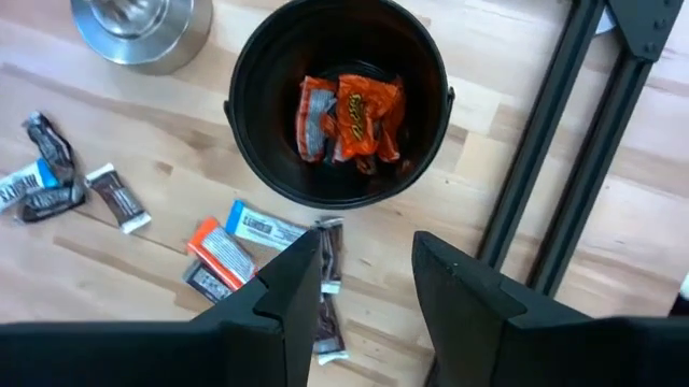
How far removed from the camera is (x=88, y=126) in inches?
14.83

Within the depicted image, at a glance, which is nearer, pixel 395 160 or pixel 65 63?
pixel 395 160

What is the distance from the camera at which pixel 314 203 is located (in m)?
0.241

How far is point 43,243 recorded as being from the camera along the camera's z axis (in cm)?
39.3

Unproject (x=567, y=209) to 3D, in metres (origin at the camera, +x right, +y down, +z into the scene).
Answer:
(0.205, 0.016, 0.317)

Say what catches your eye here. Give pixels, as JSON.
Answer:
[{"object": "black basket", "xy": [336, 191]}]

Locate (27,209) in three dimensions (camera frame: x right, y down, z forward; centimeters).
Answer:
(-34.4, 1.9, 37.8)

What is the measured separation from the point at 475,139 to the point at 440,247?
0.893 ft

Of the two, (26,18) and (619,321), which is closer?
(619,321)

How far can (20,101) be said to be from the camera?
38.3 centimetres

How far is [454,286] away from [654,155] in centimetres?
36.3

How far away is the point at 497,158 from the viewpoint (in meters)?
0.335

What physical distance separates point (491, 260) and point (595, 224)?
10.7 cm

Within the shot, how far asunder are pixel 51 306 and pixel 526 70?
1.866ft

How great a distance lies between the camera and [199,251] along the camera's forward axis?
35.7 cm

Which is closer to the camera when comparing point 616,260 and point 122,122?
point 616,260

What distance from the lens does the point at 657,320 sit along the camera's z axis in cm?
3.7

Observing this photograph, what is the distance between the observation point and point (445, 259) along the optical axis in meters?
0.084
